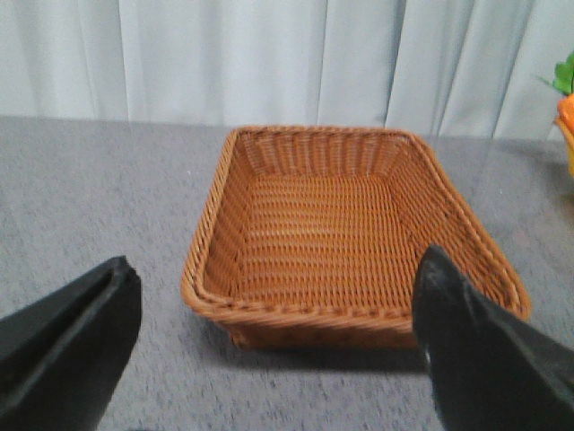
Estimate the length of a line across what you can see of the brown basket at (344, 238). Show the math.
Real size ≈ 24.4 cm
Edges: (194, 237), (491, 237)
Size in pixels = 491 - 194 = 297 px
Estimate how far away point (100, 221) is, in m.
0.477
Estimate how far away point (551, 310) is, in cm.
39.2
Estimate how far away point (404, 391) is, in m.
0.312
